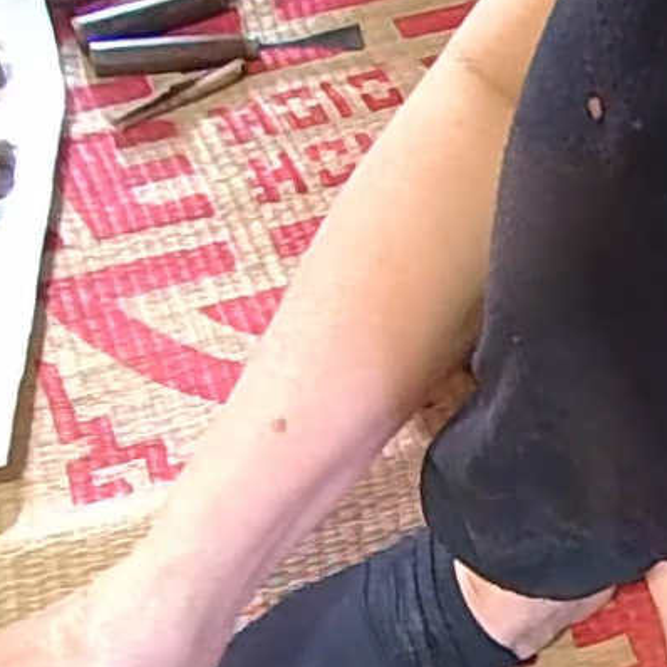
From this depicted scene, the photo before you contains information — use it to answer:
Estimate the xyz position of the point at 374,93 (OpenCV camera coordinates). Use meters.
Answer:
(0.026, -0.151, 0.622)

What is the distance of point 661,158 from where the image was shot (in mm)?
149

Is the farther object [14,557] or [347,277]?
[14,557]

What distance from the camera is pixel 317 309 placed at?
33.4cm

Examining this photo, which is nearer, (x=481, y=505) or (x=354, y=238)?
(x=481, y=505)

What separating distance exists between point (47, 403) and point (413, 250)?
0.884 feet

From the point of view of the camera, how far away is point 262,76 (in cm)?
62.3

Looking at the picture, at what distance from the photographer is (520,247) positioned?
211mm

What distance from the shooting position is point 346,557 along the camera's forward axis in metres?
0.491

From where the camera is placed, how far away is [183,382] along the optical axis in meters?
0.532

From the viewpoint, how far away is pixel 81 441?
20.29 inches

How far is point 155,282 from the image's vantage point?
1.830 feet

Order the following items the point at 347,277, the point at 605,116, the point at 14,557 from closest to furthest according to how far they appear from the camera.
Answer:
1. the point at 605,116
2. the point at 347,277
3. the point at 14,557

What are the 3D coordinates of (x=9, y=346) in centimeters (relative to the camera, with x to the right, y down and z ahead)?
(-16.7, 0.6, 52.9)

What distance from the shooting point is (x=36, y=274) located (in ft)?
1.818

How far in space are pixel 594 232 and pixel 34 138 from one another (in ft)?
1.573

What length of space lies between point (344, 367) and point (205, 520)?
6.7 cm

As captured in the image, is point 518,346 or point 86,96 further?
point 86,96

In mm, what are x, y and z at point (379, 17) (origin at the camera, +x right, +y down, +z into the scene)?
(30, -208, 647)

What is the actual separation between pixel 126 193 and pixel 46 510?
0.622 feet

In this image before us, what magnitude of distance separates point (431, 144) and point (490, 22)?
0.139 feet

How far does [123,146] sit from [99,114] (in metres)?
0.030

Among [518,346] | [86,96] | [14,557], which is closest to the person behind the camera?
[518,346]
